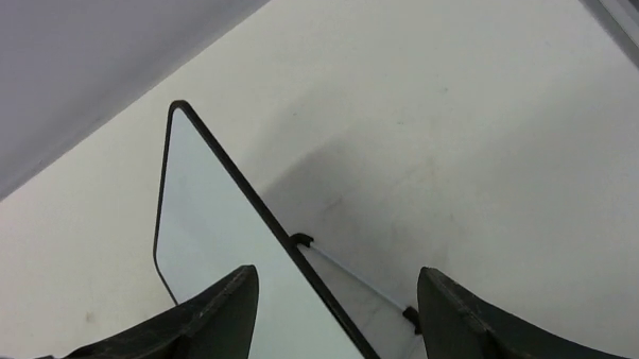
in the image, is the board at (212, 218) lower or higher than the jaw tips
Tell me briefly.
The board at (212, 218) is higher in the image.
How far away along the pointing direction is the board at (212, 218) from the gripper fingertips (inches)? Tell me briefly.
Something like 4.6 inches.
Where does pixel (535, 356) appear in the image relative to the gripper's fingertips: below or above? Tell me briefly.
Pixel (535, 356) appears below the gripper's fingertips in the image.
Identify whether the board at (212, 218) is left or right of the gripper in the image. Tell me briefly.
Left, as far as I can tell.
